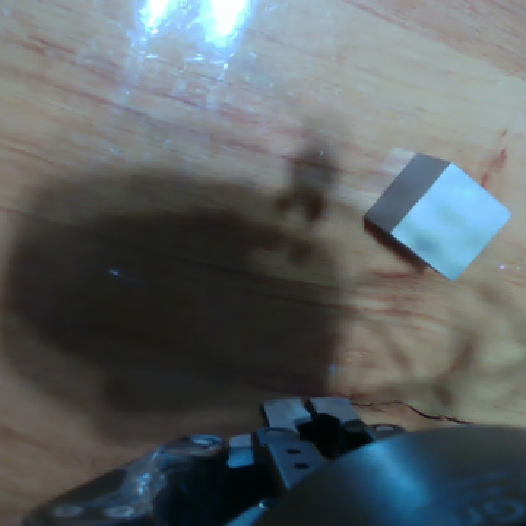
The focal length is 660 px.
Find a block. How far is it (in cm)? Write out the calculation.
Location: (437, 212)
Edge pixels: (394, 178), (481, 250)
Span in the image = √((481 − 394)² + (250 − 178)²) = 113 px
Physical span ≈ 6.6 cm
Distance from the camera = focal length × physical span / span in the image = 660 × 6.6 / 113 = 38.5 cm
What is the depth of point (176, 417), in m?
0.444
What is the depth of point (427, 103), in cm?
39.9
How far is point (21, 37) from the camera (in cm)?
38.0
